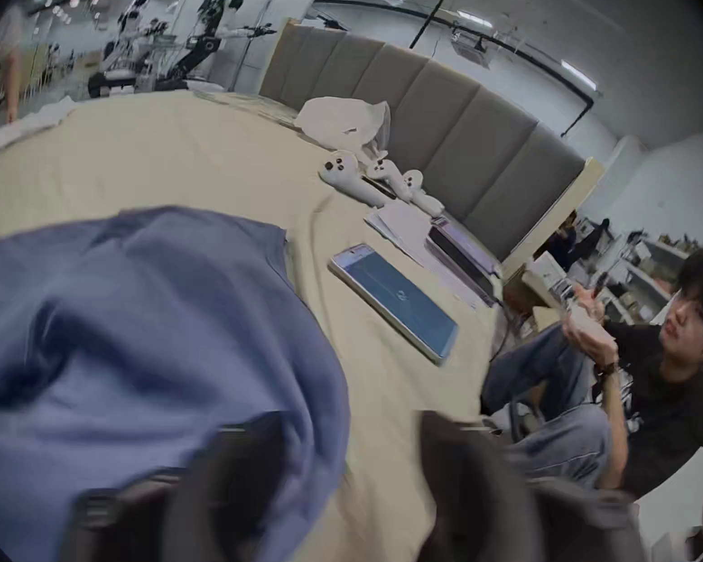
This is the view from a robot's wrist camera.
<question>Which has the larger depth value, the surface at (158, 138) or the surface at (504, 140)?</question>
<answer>the surface at (504, 140)</answer>
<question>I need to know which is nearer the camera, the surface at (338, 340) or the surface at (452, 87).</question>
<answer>the surface at (338, 340)</answer>
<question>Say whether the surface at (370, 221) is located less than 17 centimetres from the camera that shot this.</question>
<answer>no</answer>
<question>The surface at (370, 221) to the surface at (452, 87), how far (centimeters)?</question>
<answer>48.5 centimetres</answer>
